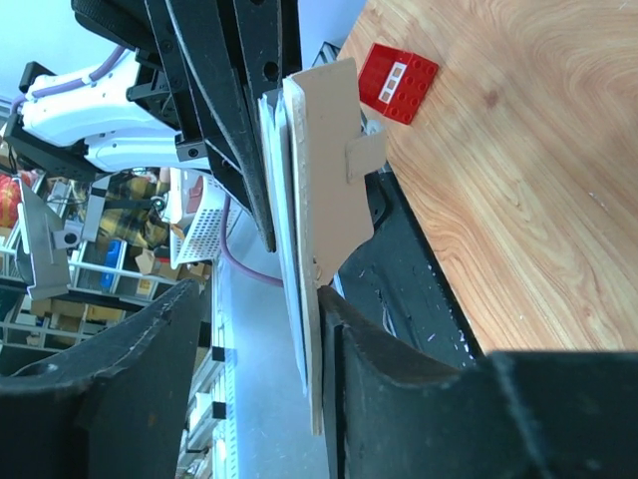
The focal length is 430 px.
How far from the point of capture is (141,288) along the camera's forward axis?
4.160 m

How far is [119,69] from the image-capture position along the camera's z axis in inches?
13.97

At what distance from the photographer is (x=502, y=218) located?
0.327 m

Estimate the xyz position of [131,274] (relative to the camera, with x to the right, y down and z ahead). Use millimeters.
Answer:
(-1840, 347, 4010)

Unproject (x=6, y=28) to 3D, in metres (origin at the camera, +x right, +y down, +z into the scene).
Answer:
(-0.476, -0.322, 0.596)

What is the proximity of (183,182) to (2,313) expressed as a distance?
13.903ft

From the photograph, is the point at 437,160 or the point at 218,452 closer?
the point at 437,160

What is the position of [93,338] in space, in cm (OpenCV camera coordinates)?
(-5.0, 2.2, 8.9)

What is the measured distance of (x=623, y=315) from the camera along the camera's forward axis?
0.803ft

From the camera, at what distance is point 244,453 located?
2.109ft

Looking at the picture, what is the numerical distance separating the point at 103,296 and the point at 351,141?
4.456 metres

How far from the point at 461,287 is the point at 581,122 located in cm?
13.8

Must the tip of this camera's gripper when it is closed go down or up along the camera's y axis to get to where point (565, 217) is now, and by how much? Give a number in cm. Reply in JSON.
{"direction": "up", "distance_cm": 3.1}

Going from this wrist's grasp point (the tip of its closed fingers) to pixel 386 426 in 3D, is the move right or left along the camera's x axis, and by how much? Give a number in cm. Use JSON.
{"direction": "right", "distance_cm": 3.2}

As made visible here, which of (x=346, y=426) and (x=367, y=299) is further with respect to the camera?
(x=367, y=299)

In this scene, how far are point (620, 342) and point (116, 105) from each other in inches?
15.55

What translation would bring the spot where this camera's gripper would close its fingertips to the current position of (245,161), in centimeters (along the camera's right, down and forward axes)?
(-1.1, -5.2, 4.2)

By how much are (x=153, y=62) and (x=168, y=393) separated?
0.269 meters

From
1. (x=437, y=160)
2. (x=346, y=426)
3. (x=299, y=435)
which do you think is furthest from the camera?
(x=299, y=435)

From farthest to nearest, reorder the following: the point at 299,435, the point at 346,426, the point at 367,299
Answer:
the point at 299,435 → the point at 367,299 → the point at 346,426

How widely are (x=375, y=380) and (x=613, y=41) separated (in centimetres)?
31.4

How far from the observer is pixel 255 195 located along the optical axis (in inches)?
7.46

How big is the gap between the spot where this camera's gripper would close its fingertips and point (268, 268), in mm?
575

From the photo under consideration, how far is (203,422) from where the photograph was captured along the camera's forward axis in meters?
0.798

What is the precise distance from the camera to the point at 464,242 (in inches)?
13.97

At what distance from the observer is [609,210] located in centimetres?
26.3
